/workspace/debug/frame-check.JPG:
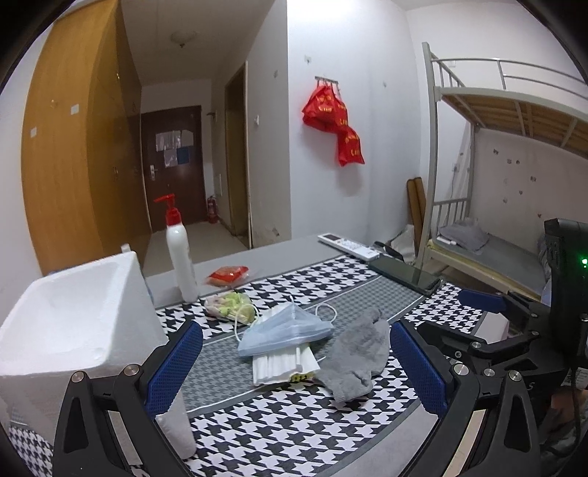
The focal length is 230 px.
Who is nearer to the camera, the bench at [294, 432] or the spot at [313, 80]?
the bench at [294, 432]
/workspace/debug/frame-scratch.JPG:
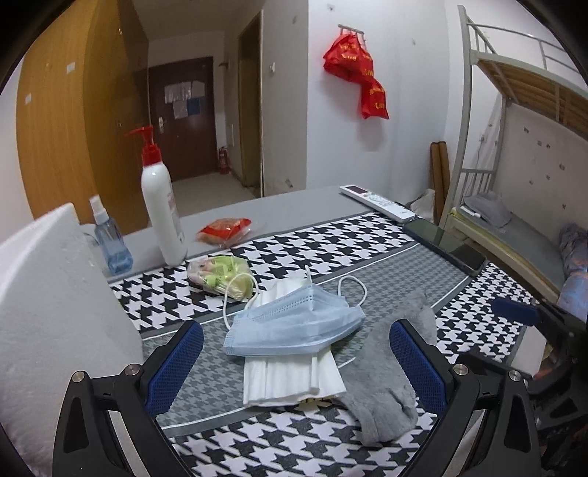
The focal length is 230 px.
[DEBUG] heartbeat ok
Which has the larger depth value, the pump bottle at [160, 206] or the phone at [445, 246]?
the phone
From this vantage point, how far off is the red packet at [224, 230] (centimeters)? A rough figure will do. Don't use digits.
thirty-four centimetres
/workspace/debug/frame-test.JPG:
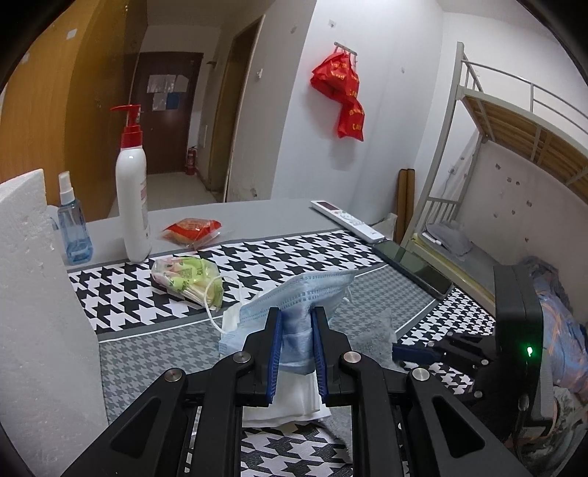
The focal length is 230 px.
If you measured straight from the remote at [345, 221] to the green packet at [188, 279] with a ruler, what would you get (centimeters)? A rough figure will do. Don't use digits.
thirty-five centimetres
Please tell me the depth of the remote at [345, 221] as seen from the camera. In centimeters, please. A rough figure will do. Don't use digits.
forty-seven centimetres
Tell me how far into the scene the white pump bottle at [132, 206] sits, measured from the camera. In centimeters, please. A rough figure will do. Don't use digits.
twenty-one centimetres
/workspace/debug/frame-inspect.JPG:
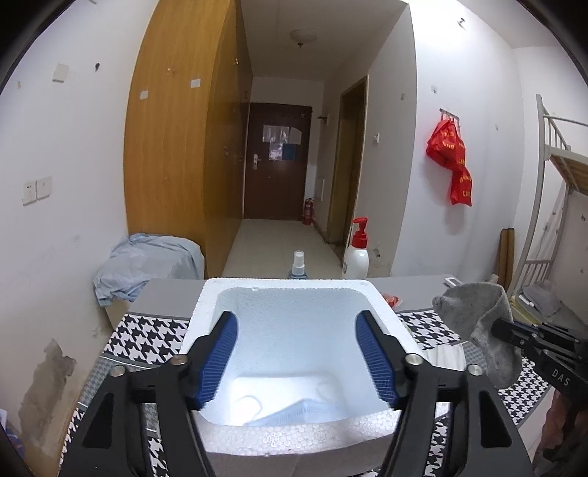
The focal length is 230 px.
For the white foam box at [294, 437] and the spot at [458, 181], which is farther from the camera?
the spot at [458, 181]
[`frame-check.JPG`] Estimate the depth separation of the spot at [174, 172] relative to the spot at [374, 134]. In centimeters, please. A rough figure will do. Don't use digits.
one hundred fifty-five centimetres
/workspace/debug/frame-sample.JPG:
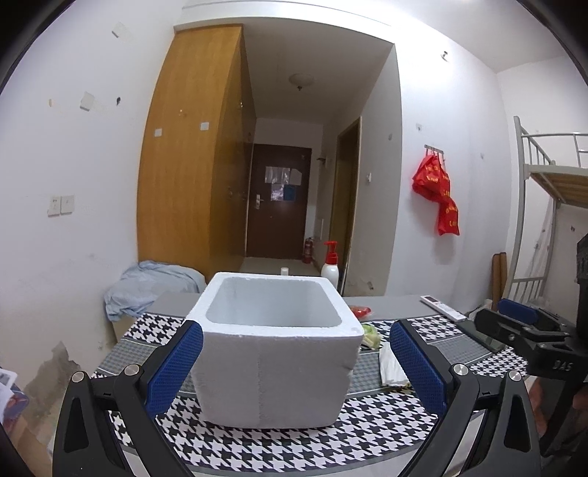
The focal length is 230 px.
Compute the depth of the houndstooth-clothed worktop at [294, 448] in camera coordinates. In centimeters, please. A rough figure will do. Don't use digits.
twenty centimetres
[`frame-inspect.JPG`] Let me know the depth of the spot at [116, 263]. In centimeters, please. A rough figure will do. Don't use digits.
ninety-eight centimetres
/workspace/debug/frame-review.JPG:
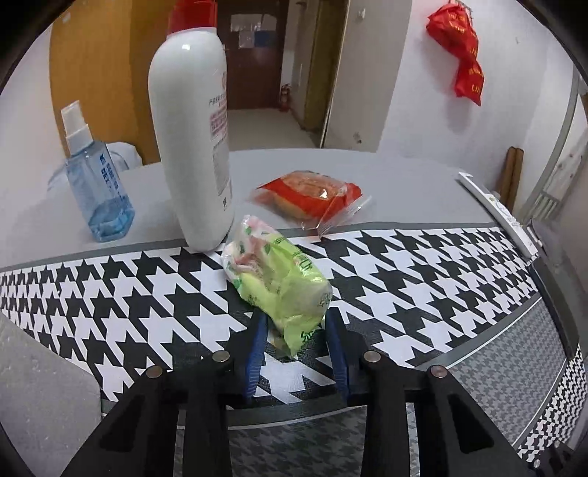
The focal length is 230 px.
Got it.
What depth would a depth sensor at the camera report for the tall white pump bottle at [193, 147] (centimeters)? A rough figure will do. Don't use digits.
ten centimetres
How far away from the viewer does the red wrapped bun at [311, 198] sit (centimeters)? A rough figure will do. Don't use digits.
seventeen centimetres
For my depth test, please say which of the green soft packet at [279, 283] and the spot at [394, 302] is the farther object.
the spot at [394, 302]
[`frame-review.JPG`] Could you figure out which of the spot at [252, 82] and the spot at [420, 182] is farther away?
the spot at [252, 82]
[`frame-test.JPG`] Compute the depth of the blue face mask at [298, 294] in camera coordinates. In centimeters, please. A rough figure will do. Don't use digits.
eleven centimetres
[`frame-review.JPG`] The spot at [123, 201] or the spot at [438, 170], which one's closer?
the spot at [123, 201]
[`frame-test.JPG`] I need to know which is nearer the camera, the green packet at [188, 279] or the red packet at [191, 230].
the green packet
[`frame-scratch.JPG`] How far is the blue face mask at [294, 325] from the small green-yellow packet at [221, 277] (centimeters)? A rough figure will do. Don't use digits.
twelve centimetres
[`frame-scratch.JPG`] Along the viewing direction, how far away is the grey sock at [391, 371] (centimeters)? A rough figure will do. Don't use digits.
seventeen centimetres
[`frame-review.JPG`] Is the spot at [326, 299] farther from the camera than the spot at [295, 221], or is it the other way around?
the spot at [295, 221]
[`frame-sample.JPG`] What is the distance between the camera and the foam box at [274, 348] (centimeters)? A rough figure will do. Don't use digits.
twenty centimetres
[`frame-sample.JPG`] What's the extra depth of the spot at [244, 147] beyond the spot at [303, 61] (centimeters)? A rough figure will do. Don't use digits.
one hundred one centimetres
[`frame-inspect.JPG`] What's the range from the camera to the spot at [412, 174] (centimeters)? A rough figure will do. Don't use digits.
one hundred twenty-five centimetres
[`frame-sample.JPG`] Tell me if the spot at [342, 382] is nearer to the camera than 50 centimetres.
yes
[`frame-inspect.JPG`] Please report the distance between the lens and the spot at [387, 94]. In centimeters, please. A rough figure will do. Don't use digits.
one hundred thirty-eight centimetres
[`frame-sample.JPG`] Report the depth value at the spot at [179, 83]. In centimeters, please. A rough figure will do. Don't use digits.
one hundred fourteen centimetres
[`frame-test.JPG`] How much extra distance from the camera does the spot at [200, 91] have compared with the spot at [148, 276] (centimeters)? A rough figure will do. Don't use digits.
two hundred thirty-nine centimetres
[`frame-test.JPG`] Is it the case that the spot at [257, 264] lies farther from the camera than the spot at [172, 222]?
no
